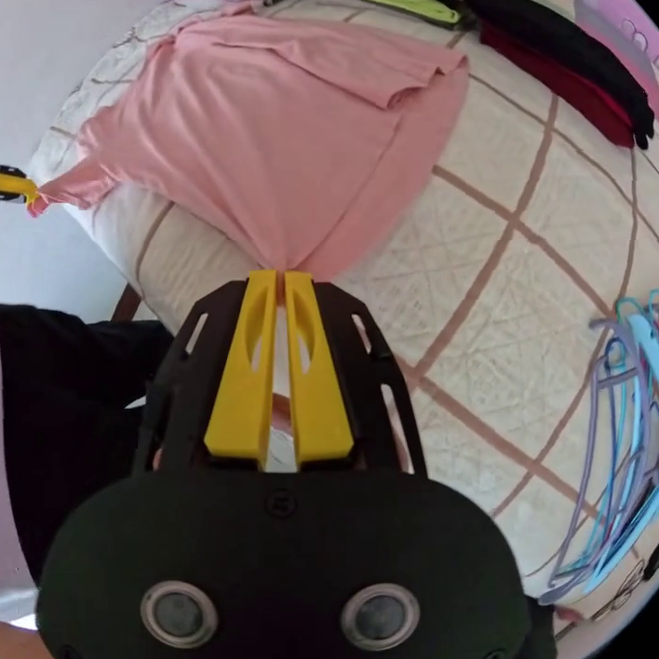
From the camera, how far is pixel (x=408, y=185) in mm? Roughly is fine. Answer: 237 mm.
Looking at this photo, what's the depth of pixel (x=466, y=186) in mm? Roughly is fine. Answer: 227 mm.
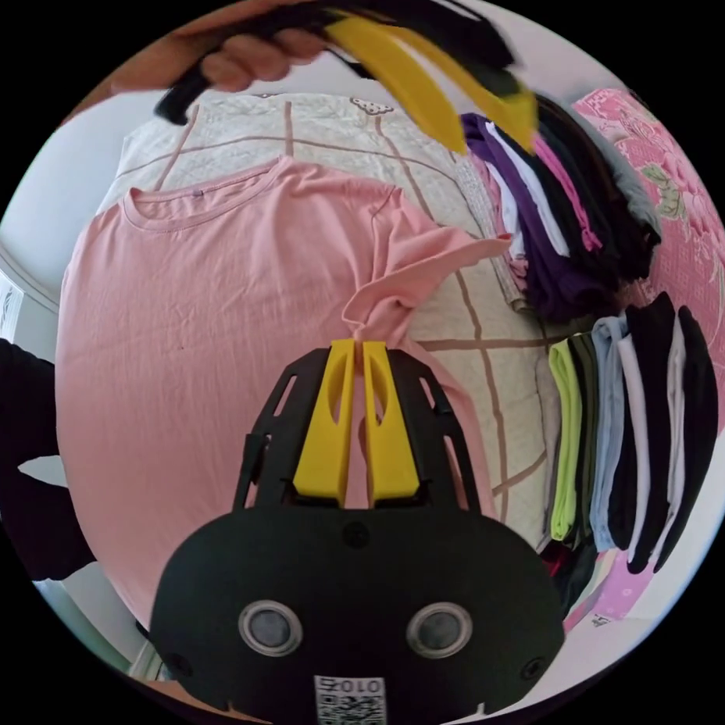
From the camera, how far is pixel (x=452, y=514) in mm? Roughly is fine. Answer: 46 mm.
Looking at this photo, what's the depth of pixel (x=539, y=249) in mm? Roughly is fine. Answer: 211 mm.
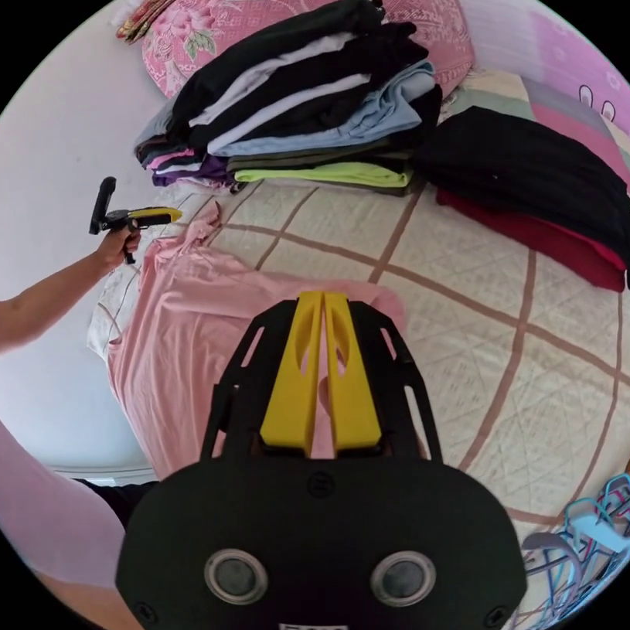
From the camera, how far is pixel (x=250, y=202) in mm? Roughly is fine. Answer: 412 mm.
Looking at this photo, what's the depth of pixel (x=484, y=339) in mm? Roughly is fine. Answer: 175 mm.
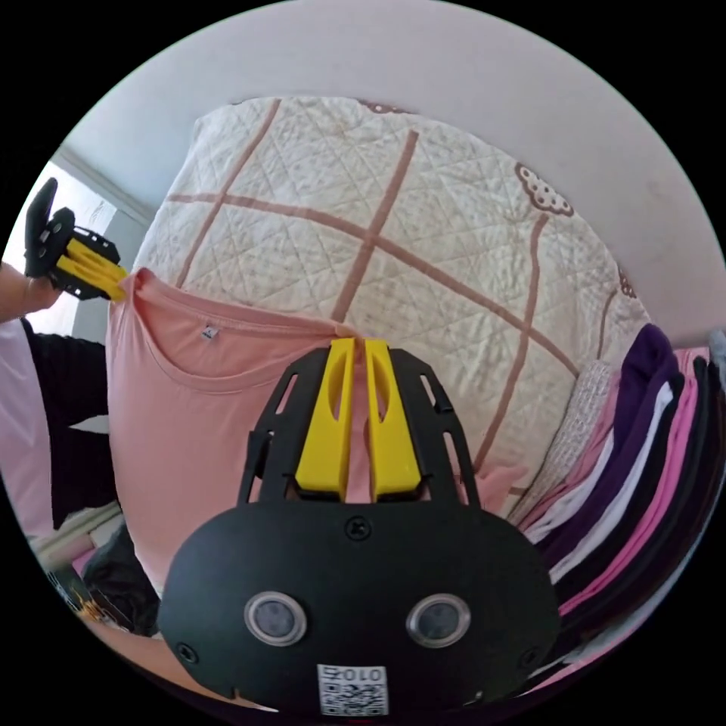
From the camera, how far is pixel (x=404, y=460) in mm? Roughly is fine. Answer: 66 mm.
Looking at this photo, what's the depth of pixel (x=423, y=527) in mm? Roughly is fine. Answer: 45 mm.
